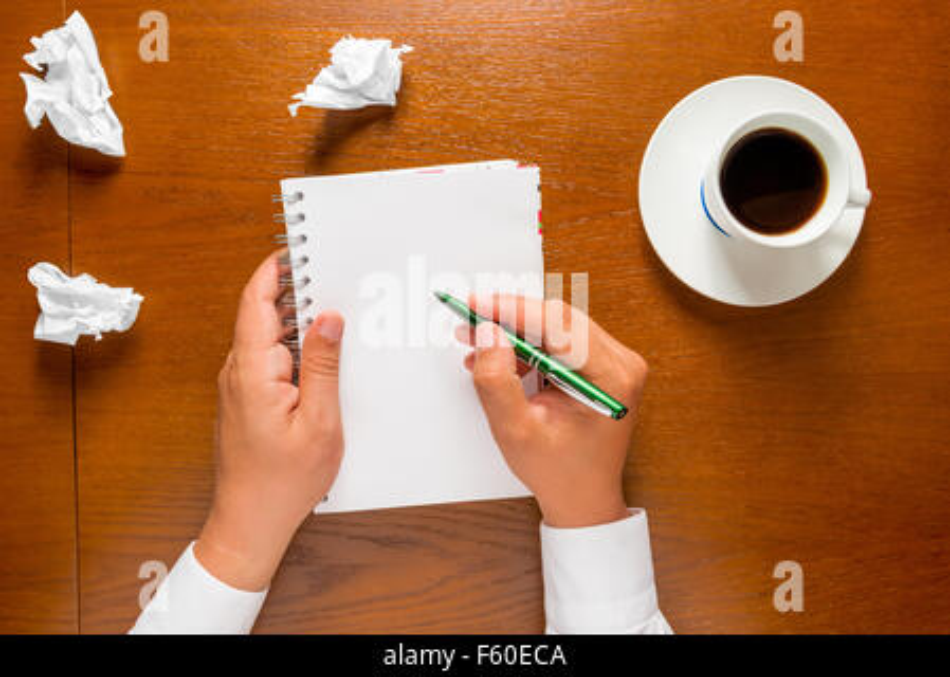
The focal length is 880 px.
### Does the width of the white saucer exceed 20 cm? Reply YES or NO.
NO

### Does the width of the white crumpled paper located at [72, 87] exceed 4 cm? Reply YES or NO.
YES

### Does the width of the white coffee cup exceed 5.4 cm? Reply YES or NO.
YES

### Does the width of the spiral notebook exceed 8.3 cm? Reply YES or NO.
YES

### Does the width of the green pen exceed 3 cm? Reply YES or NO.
NO

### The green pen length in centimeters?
13.5

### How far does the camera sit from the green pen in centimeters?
53.0

